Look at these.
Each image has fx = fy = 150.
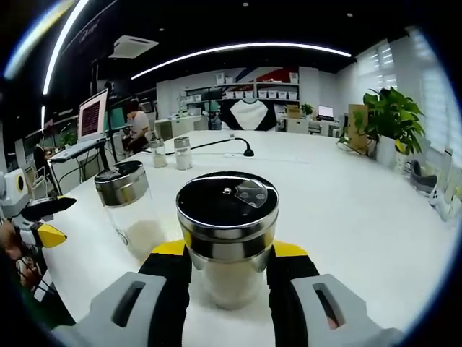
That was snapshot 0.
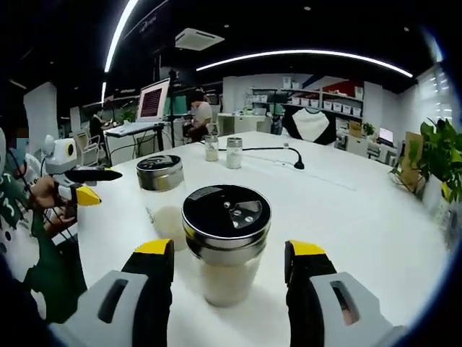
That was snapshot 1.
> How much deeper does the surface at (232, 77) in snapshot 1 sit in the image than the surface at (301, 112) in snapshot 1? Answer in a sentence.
Seen from the camera, the surface at (232, 77) in snapshot 1 lies further off than the surface at (301, 112) in snapshot 1 by about 4.28 metres.
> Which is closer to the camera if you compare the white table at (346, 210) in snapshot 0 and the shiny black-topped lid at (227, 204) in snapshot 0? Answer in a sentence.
When the white table at (346, 210) in snapshot 0 and the shiny black-topped lid at (227, 204) in snapshot 0 are compared by distance to the camera, the closer is the shiny black-topped lid.
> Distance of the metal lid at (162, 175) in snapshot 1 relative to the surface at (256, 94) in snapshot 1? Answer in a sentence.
The metal lid at (162, 175) in snapshot 1 lies at a distance from the surface at (256, 94) in snapshot 1 of about 5.86 metres.
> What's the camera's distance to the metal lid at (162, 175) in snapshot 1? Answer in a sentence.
The image puts the metal lid at (162, 175) in snapshot 1 at a depth of 0.14 metres.
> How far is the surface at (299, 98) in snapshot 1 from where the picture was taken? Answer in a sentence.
The range from the camera to the surface at (299, 98) in snapshot 1 is 4.16 metres.
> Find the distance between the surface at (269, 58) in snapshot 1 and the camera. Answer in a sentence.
Along the camera's viewing axis, the surface at (269, 58) in snapshot 1 is 3.88 metres out.
